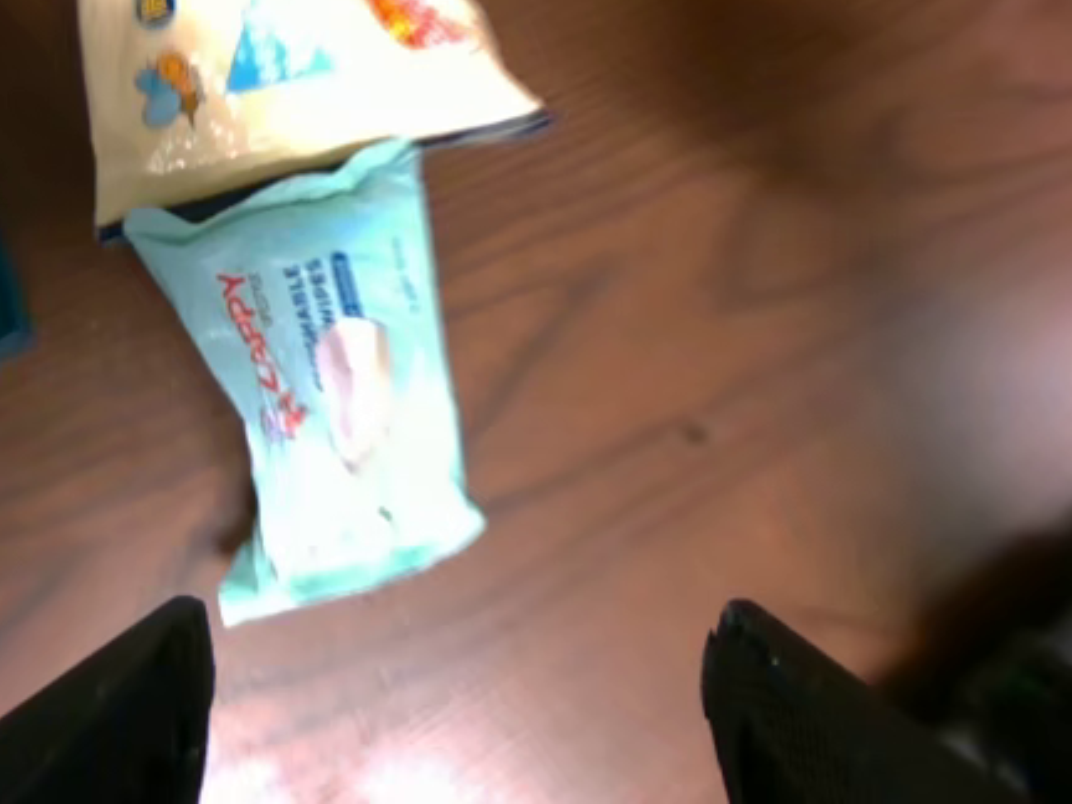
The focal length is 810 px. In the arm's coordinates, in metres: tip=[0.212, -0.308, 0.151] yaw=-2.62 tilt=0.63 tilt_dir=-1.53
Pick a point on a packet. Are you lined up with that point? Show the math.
Packet: at (296, 279)
Going straight down, the gripper lands at: (297, 527)
Error right in the picture ≈ -0.005 m
Error up in the picture ≈ 0.064 m
Picture right, in the arm's axes = (cos(yaw), sin(yaw)) = (cos(-2.62), sin(-2.62)) = (-0.867, -0.498)
Picture up, in the arm's axes = (-sin(yaw), cos(yaw)) = (0.498, -0.867)
Move = error right × picture right + error up × picture up = -0.005 × (-0.867, -0.498) + 0.064 × (0.498, -0.867) = (0.036, -0.053) m
Goal = tip + move = (0.212, -0.308) + (0.036, -0.053) = (0.248, -0.361) m
Distance to move = √(0.036² + (-0.053)²) = 0.064 m
Lined up (within 0.02 m)? 0.064 ≥ 0.02, so no
